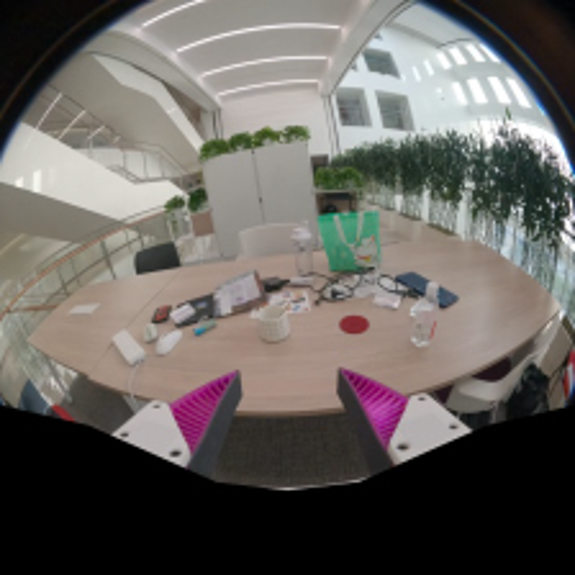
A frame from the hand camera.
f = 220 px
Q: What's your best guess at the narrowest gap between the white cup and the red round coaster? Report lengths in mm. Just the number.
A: 151
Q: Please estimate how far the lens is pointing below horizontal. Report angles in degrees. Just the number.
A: 27
